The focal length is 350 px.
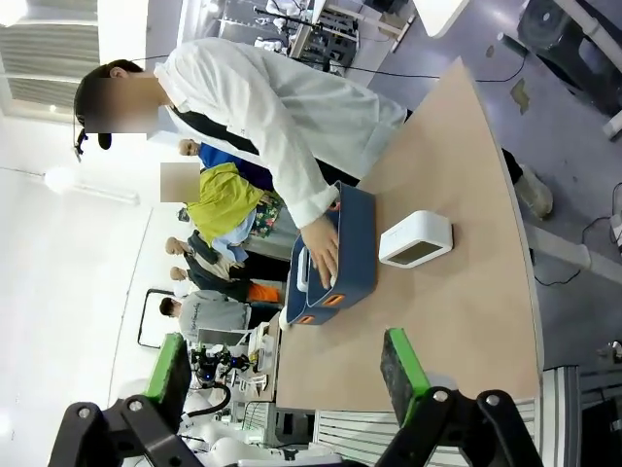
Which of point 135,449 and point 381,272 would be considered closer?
point 135,449

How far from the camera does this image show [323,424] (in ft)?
3.685

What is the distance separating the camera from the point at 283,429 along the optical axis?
2065 mm

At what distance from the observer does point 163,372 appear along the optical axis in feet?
0.343

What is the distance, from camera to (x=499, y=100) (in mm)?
1575

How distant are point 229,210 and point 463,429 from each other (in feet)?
7.832

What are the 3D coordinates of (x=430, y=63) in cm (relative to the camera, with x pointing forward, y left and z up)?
(233.3, -88.8, 132.6)

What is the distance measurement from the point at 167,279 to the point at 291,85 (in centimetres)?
501.3

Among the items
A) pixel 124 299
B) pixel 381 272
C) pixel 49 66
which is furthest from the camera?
pixel 124 299

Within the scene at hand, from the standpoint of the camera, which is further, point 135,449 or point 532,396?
point 532,396

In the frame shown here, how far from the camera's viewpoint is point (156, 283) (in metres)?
5.110

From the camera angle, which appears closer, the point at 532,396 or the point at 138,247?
the point at 532,396

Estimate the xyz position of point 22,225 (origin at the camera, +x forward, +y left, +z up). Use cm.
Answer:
(421.6, 454.0, 23.2)

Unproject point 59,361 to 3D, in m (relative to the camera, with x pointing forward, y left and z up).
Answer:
(3.830, 3.518, -1.691)

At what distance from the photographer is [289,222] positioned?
2516 millimetres

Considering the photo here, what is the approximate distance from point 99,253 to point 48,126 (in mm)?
2102

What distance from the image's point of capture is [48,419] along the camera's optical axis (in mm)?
3377

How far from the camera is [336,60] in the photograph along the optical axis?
145.90 inches

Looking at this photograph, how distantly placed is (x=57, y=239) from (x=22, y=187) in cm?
122.5

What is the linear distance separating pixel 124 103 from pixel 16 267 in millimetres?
5045

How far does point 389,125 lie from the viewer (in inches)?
36.42

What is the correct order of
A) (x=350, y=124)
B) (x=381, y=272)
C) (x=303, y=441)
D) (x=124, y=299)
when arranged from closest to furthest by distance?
(x=381, y=272) → (x=350, y=124) → (x=303, y=441) → (x=124, y=299)

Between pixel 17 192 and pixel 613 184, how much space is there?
6834 millimetres
